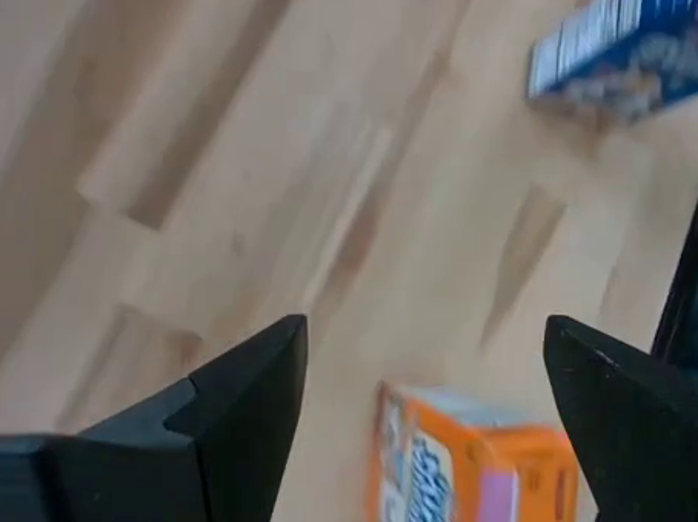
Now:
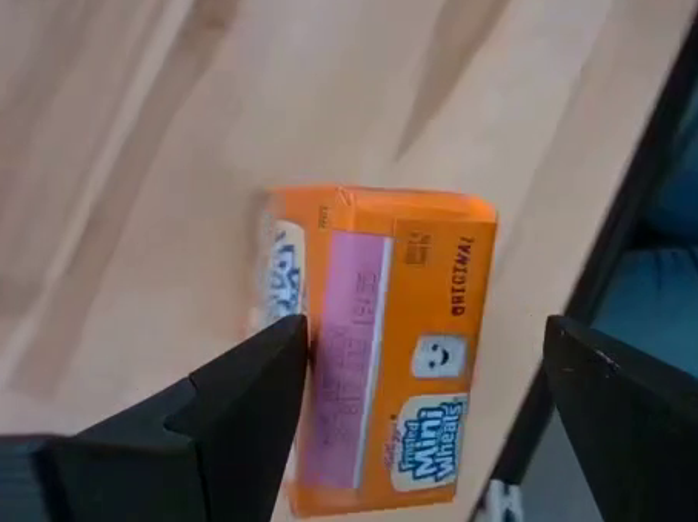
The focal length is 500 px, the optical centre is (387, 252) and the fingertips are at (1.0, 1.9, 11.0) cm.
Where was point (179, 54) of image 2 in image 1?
[327, 287]
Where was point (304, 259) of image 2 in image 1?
[452, 476]
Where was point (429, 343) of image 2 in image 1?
out of view
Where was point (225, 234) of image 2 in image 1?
[358, 417]
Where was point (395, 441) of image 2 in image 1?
out of view
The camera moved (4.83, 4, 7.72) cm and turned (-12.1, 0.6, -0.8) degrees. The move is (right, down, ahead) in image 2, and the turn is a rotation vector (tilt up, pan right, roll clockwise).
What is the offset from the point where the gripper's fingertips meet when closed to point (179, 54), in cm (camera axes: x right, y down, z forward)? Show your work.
In image 1: (327, 287)
Lens distortion: small
Corrected for the turn = (327, 287) rotated by (12.1, -0.6, 0.8) degrees = (321, 180)
Disparity in x = 321 - 179 = 142 px
Pixels from centre = 321 - 387 = -66 px
Depth = (focal length * move right - pixels from centre * move ahead) / disparity = (500 * 4.83 - (-66) * 7.72) / 142 = (2415 - (-509.52)) / 142 = 2924.52 / 142 = 20.6 cm
Right of the camera ≈ -8.7 cm
Down from the camera ≈ -8.3 cm
From the fingertips = (right, down, depth) - fingertips = (-8.7, -8.3, 20.6) - (1.0, 1.9, 11.0) = (-9.7, -10.2, 9.6) cm
Between the fingers? no
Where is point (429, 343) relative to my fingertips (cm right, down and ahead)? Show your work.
In image 1: out of view, so can't triangulate
Depth ≈ 10.2 cm
Right of the camera = (x - centre x) * depth / focal length = (429 - 387) * 10.2 / 500 = 0.9 cm
Down from the camera = (y - centre y) * depth / focal length = (343 - 252) * 10.2 / 500 = 1.9 cm
From the fingertips = (right, down, depth) - fingertips = (0.9, 1.9, 10.2) - (1.0, 1.9, 11.0) = (-0.1, 0.0, -0.8) cm
Between the fingers? yes
